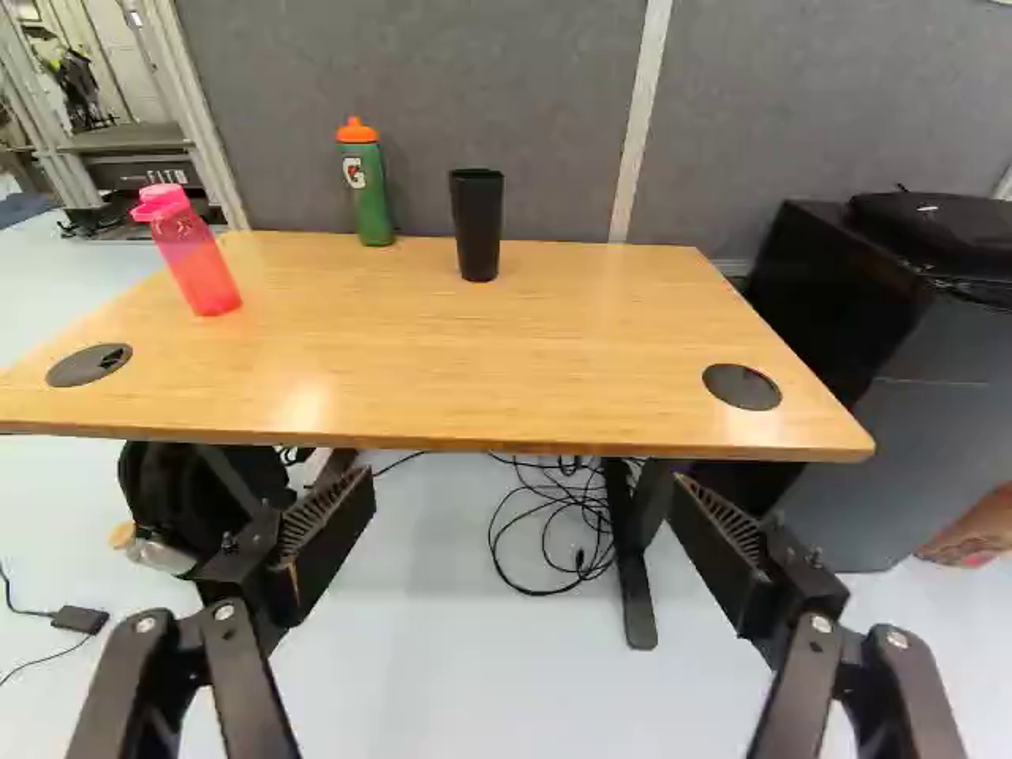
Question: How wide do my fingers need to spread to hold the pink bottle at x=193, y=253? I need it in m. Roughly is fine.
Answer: 0.07 m

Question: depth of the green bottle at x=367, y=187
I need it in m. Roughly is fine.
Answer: 0.72 m

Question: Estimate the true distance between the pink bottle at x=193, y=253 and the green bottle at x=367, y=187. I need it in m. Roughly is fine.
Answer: 0.33 m

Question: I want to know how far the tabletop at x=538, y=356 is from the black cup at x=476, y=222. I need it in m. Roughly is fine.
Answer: 0.26 m

